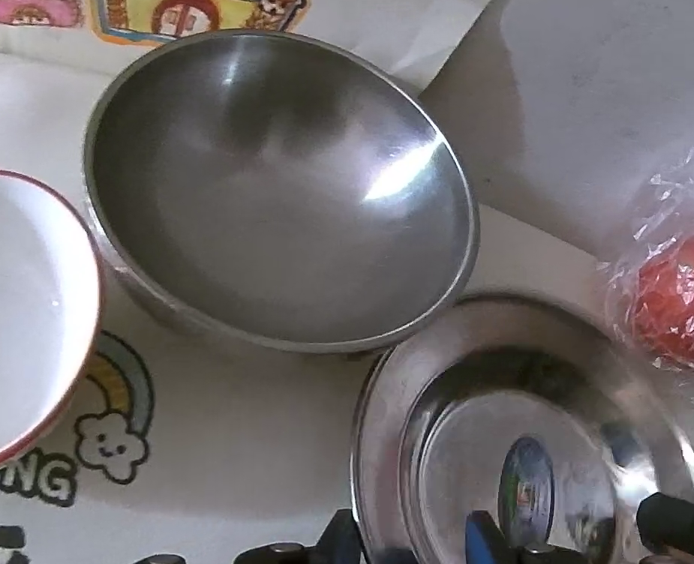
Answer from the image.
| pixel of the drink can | Not in this picture |
| sensor-to-point at (624, 533) distance | 18.9 cm |
| farther of the brushed steel bowl at (273, 188) and the point at (181, 544) | The brushed steel bowl at (273, 188) |
| the point at (603, 346) camera depth | 21.6 cm |
